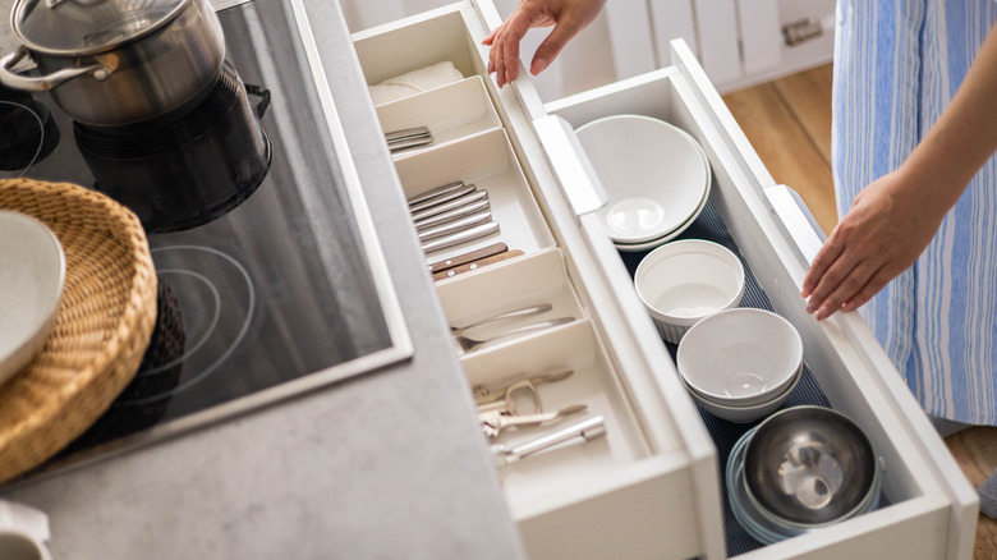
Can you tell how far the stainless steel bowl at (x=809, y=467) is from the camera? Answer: Its depth is about 157.7 centimetres.
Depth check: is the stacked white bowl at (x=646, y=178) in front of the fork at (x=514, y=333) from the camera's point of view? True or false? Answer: false
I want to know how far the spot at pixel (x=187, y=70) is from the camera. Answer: Approximately 153.7 centimetres.
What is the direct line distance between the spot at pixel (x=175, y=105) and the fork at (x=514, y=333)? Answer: The distance is about 45.8 centimetres.
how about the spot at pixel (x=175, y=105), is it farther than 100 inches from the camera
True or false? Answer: false
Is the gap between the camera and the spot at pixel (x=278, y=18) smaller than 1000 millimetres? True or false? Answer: false
